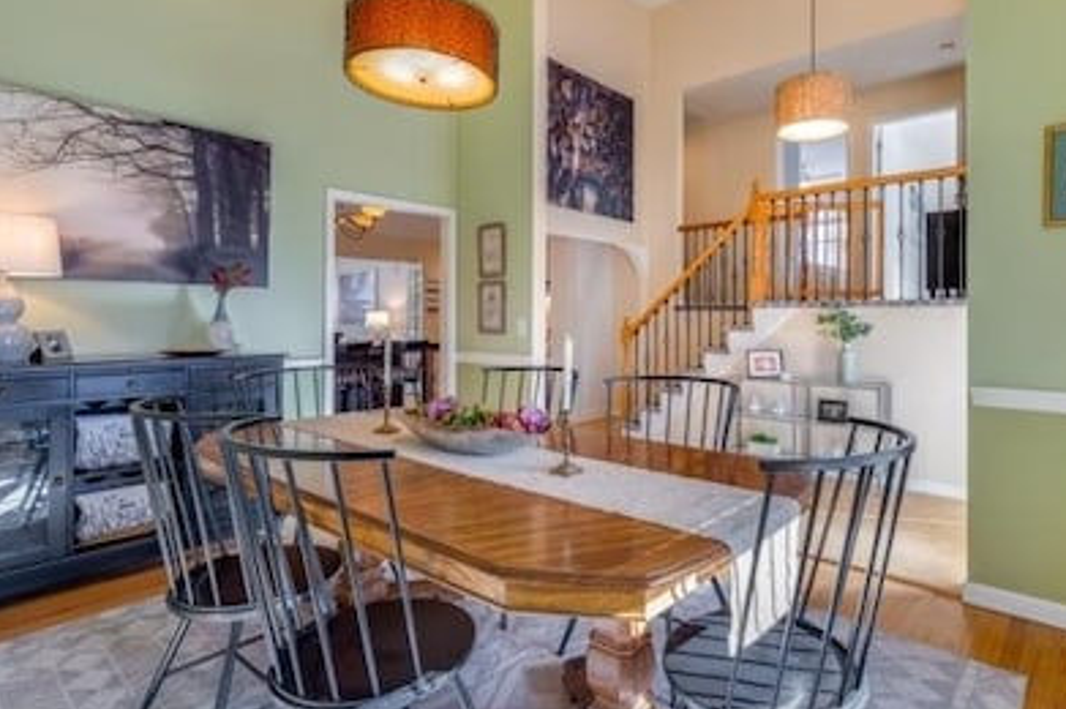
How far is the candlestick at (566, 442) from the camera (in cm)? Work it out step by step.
Edge pixels: (561, 409), (574, 475)
Real span: about 19.9 cm
Apparent span = sqrt((574 - 561)^2 + (475 - 409)^2) = 67 px
Focal length: about 660 px
Depth = focal length * real span / apparent span = 660 * 19.9 / 67 = 196.0 cm
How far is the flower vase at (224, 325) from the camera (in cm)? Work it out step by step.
Edge pixels: (218, 292), (232, 351)
Real span: about 32.7 cm
Apparent span = sqrt((232 - 218)^2 + (351 - 292)^2) = 61 px
Depth = focal length * real span / apparent span = 660 * 32.7 / 61 = 353.8 cm
